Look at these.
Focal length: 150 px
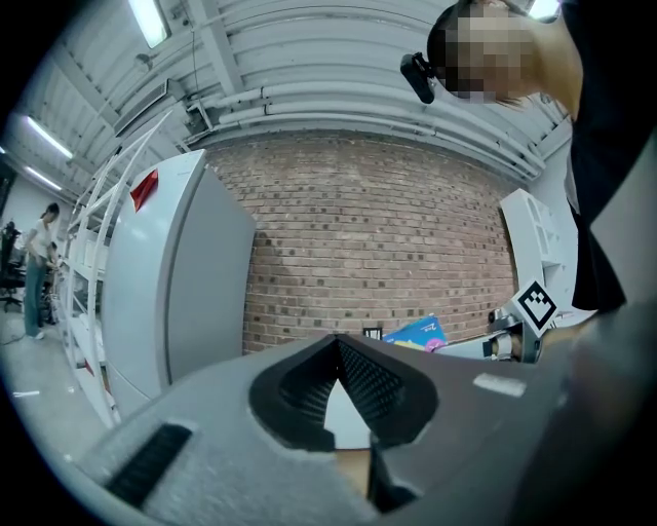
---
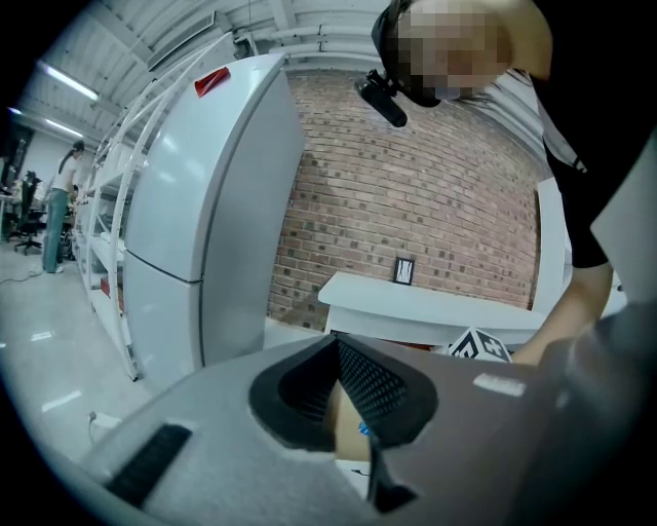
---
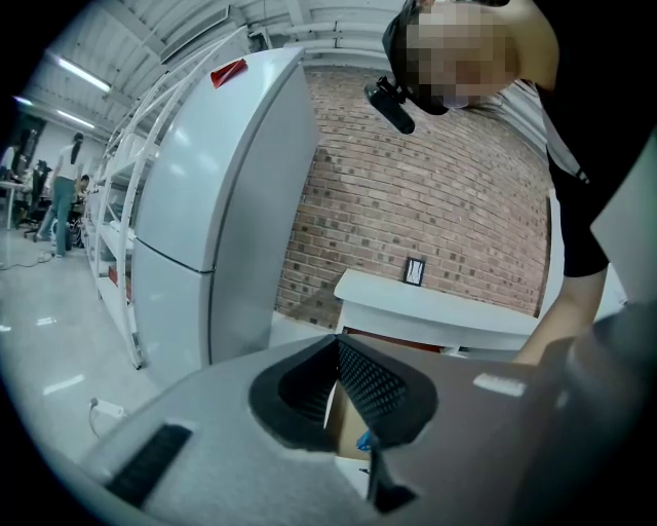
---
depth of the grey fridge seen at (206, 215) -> Approximately 30.4 cm
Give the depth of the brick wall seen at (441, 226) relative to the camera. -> Approximately 80.1 cm
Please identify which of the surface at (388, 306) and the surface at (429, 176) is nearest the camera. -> The surface at (388, 306)
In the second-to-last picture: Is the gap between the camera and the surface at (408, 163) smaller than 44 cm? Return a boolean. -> False
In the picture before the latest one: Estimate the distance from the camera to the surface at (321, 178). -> Approximately 87.5 cm
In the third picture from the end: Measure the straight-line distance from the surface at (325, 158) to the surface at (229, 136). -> Approximately 113.9 cm
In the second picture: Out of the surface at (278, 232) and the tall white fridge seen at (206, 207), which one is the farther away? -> The surface at (278, 232)
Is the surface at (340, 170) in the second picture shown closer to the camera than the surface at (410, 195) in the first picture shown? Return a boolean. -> True
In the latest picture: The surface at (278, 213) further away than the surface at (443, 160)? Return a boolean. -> False
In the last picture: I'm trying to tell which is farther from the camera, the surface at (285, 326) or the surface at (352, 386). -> The surface at (285, 326)
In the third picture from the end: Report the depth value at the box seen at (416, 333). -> Approximately 20.0 cm
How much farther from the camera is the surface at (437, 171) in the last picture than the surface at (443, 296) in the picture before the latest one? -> 13.5 cm
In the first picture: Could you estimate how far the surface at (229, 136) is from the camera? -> Approximately 116.9 cm
